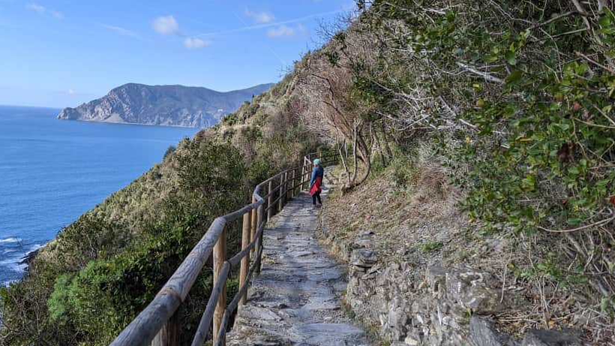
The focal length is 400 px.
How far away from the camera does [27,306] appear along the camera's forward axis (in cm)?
1334

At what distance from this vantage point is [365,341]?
14.2 feet

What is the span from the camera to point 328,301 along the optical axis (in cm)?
557

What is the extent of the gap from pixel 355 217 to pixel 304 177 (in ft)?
29.9

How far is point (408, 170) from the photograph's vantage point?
30.3ft

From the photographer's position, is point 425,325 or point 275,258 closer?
point 425,325

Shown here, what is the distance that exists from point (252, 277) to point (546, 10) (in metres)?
4.94

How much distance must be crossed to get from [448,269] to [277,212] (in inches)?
363

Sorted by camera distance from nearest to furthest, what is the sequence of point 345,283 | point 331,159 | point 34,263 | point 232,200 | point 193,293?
point 345,283
point 193,293
point 232,200
point 34,263
point 331,159

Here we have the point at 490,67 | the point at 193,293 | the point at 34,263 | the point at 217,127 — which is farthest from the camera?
the point at 217,127

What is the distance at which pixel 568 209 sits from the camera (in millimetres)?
2338

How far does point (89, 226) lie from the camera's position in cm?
1467

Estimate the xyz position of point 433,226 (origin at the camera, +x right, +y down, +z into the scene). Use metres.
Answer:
(1.93, 0.81, 6.03)

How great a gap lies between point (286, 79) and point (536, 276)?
4547 centimetres

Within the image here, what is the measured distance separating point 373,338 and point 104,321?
6.46 metres

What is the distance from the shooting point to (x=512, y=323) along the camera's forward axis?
2896 mm

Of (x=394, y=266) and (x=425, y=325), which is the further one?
(x=394, y=266)

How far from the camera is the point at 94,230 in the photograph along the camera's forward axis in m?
14.8

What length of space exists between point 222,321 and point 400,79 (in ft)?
19.0

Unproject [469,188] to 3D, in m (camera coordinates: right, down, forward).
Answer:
(1.61, 0.16, 3.89)

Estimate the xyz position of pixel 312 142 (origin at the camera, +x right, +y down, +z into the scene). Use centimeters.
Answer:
(32, -195, 2525)

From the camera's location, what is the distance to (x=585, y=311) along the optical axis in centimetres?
238

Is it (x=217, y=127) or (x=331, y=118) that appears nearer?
(x=331, y=118)
